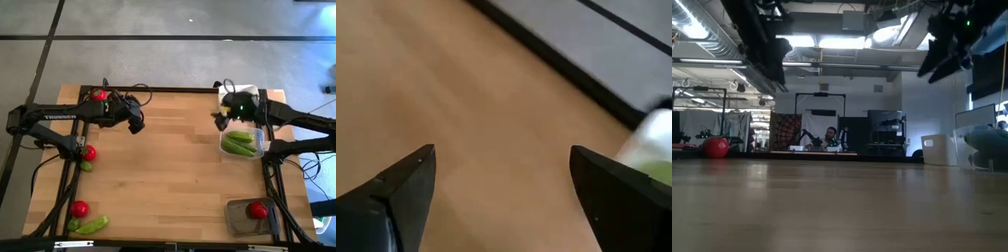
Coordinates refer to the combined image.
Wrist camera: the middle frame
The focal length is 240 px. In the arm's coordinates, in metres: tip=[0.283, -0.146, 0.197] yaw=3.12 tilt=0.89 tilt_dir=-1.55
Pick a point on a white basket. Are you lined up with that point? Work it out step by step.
White basket: at (670, 151)
Spot straight below the gripper: (500, 219)
Error right in the image ≈ 0.183 m
Error up in the image ≈ 0.059 m
Image right, in the arm's axes = (cos(yaw), sin(yaw)) = (cos(3.12), sin(3.12)) = (-1.000, 0.022)
Image up, in the arm's axes = (-sin(yaw), cos(yaw)) = (-0.022, -1.000)
Move = error right × image right + error up × image up = 0.183 × (-1.000, 0.022) + 0.059 × (-0.022, -1.000) = (-0.184, -0.055) m
Target = tip + move = (0.283, -0.146) + (-0.184, -0.055) = (0.099, -0.201) m
Length of the move = √((-0.184)² + (-0.055)²) = 0.192 m
Lined up (within 0.02 m)? 0.192 ≥ 0.02, so no
